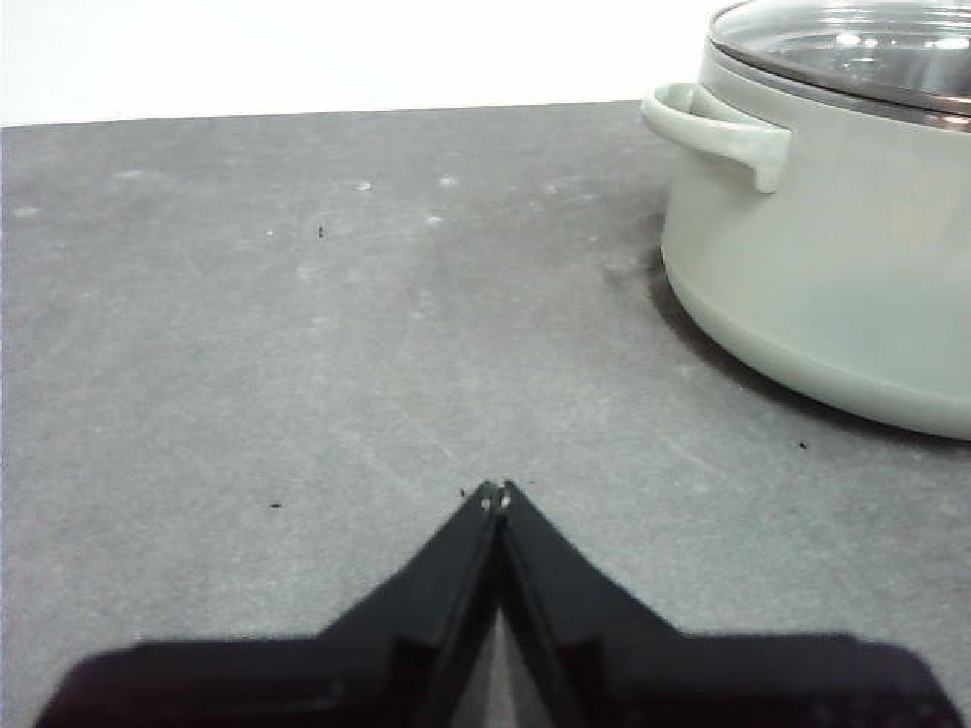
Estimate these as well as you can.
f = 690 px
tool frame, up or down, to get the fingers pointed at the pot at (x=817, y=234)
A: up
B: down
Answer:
A
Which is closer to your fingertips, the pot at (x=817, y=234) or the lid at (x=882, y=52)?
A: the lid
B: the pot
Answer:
B
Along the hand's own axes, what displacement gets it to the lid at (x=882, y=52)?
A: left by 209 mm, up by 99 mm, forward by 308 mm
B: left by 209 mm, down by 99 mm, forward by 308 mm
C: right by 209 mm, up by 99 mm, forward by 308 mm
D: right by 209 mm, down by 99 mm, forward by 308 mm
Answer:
C
